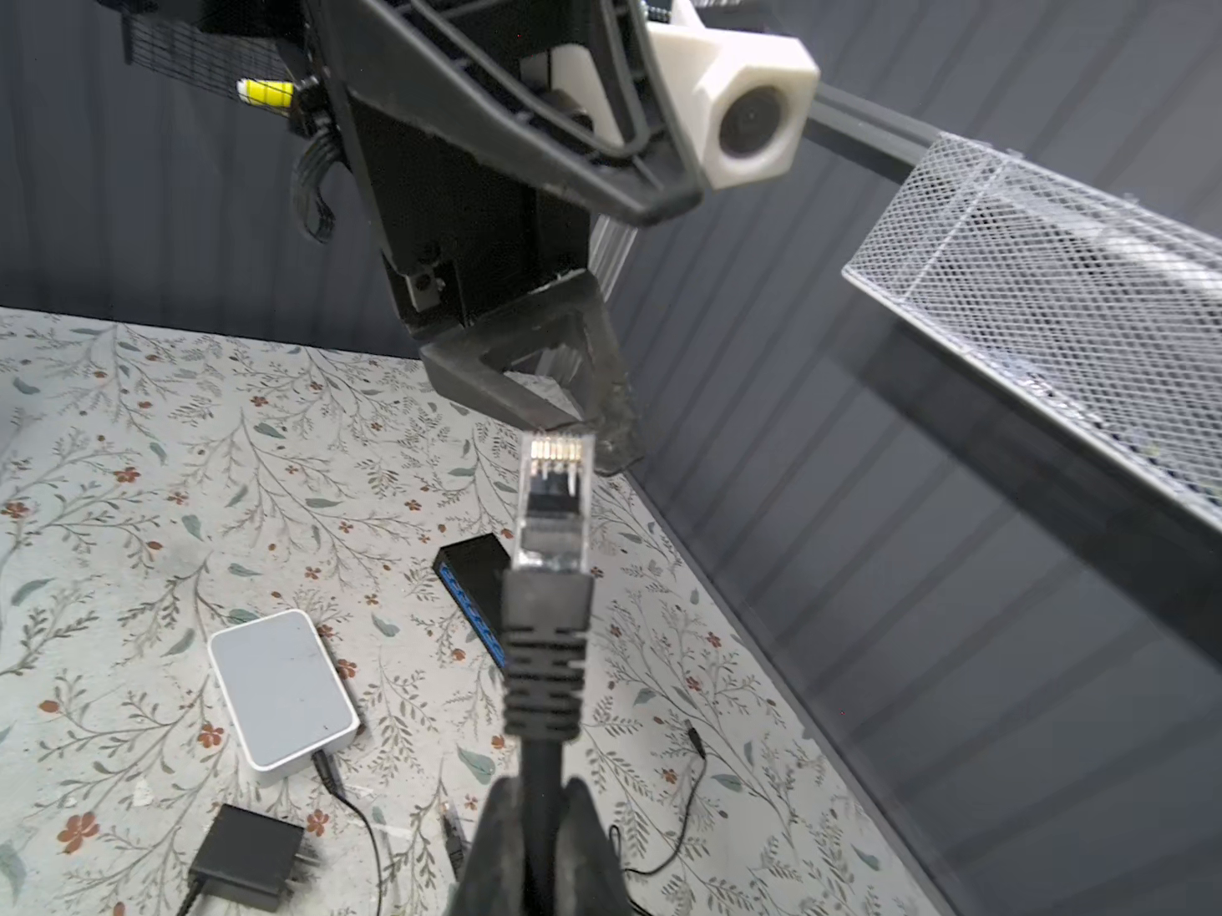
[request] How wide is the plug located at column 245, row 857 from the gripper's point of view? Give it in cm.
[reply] About 5cm
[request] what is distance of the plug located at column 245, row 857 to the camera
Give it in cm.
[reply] About 31cm
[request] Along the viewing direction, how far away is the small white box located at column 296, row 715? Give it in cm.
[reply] About 38cm
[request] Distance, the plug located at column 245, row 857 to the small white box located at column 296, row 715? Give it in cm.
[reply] About 8cm
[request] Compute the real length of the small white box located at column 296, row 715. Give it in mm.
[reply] About 103mm
